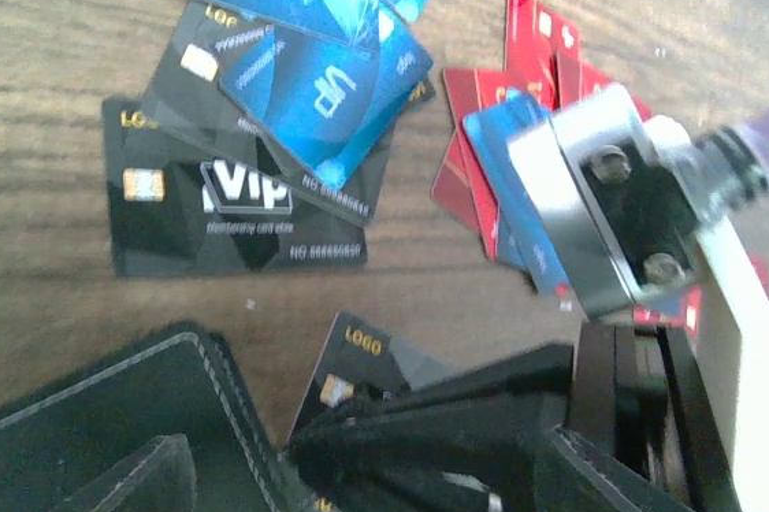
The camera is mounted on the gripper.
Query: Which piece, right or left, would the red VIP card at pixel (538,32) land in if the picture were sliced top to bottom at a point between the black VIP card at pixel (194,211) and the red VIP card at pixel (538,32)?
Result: right
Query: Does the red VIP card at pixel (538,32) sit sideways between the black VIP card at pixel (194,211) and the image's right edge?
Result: yes
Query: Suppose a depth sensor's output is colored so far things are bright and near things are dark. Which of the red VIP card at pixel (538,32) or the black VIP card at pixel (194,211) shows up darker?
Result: the black VIP card
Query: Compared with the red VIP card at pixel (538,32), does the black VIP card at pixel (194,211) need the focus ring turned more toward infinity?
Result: no
